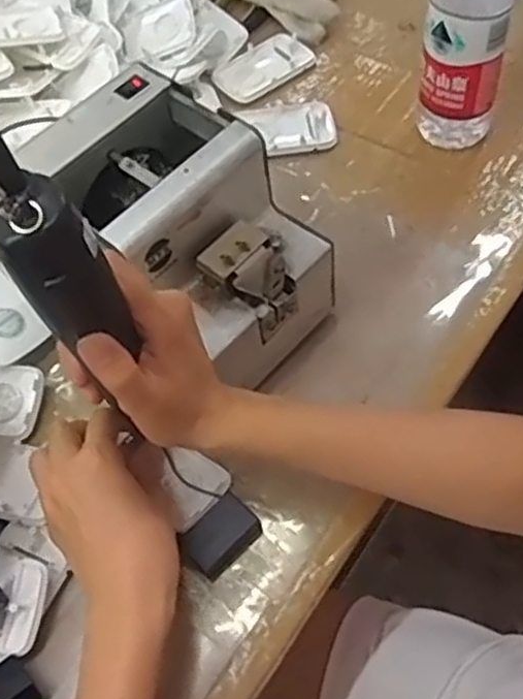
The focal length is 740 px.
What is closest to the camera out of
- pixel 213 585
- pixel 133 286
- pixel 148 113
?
pixel 133 286

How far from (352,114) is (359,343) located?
0.249m

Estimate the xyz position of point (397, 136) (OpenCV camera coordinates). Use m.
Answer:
(0.123, -0.191, 0.675)

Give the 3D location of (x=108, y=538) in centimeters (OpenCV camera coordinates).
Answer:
(-8.6, 10.6, 41.4)

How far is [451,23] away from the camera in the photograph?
56.4 centimetres

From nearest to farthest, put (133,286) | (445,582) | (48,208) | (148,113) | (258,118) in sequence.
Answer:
(48,208) < (133,286) < (148,113) < (258,118) < (445,582)

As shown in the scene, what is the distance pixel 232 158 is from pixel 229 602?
28.2 cm

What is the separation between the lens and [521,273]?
58.0 centimetres

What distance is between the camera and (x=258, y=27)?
2.545 ft

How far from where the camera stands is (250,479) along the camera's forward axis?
50.5cm

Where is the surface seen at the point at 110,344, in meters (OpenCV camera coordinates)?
(-0.073, -0.002, 0.362)

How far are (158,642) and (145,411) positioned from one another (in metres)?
0.126

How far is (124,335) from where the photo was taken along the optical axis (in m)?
0.379

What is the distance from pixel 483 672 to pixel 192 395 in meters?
0.355

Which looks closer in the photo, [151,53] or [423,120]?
[423,120]

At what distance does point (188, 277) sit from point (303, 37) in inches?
14.92

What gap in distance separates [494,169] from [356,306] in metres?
0.180

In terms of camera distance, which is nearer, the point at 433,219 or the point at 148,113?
the point at 148,113

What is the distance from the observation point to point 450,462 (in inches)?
16.84

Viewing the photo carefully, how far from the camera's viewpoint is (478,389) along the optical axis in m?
1.049

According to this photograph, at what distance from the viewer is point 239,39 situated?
2.449 ft

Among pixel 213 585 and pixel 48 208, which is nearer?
pixel 48 208

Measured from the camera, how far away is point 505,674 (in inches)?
22.52
